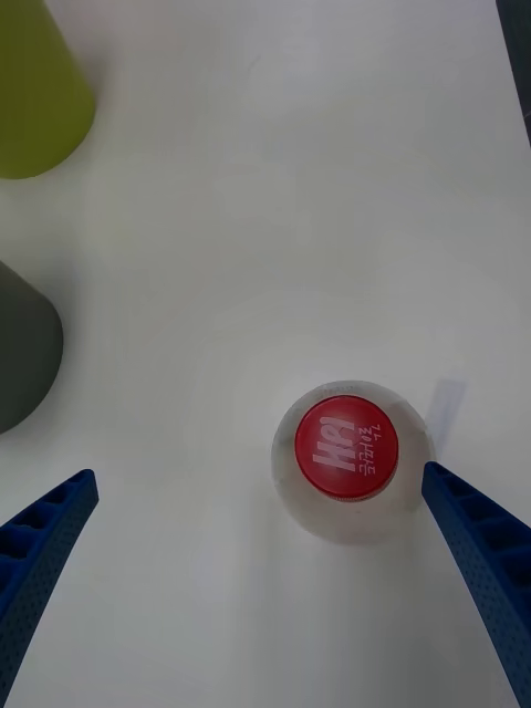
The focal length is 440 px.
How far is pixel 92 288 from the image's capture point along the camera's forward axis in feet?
1.374

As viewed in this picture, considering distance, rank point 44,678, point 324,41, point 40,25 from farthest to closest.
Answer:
point 324,41 > point 40,25 > point 44,678

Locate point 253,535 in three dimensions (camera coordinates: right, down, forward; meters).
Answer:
(-0.007, 0.133, 0.322)

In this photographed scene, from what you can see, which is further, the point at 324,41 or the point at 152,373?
the point at 324,41

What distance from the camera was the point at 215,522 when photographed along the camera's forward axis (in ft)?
1.087

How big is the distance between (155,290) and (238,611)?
0.274m

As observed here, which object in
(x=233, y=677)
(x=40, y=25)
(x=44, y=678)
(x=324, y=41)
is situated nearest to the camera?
(x=233, y=677)

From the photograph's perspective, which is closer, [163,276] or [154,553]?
[154,553]

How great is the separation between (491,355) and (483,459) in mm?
77

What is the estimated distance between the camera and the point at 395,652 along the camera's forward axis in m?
0.282

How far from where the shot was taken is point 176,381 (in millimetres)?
372

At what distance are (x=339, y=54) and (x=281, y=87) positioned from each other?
0.218 ft

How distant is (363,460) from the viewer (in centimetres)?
12.3

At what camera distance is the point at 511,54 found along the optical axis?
0.396 meters

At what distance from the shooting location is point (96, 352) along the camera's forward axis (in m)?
0.397

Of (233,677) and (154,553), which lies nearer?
(233,677)

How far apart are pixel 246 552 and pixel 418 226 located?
29.6cm

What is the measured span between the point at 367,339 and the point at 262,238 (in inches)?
5.27

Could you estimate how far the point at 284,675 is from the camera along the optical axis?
292mm

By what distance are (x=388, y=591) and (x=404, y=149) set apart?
1.185 feet

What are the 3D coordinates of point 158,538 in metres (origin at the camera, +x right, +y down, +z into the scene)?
(-0.082, 0.142, 0.337)

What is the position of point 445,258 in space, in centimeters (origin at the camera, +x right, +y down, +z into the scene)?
(14.8, -8.0, 35.2)

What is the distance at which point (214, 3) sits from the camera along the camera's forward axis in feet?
1.632
